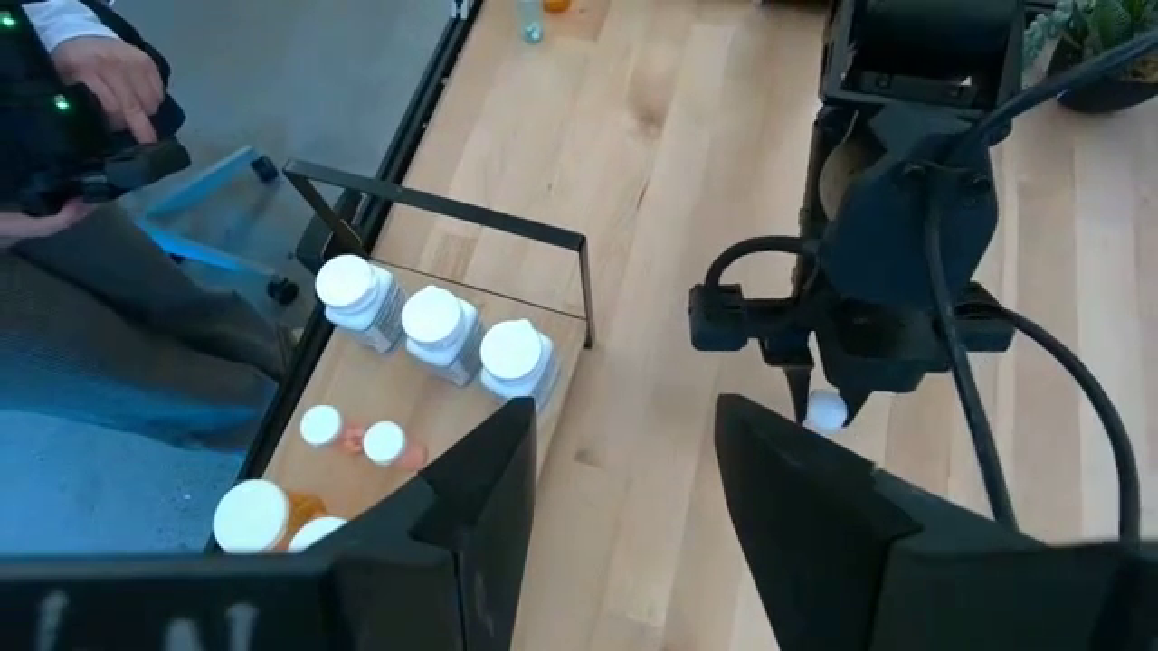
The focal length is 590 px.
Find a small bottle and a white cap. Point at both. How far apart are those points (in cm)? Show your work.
Small bottle: at (440, 317), depth ≈ 38.7 cm
White cap: at (250, 516), depth ≈ 36.6 cm
Gap in the image plane ≈ 17.0 cm
Depth gap = 38.7 - 36.6 = 2.1 cm
Distance = √(gap in the image plane² + depth gap²) = √(17.0² + 2.1²) = 17.1 cm
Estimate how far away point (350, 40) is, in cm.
177.2
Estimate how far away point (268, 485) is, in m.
0.372
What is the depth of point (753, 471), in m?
0.089
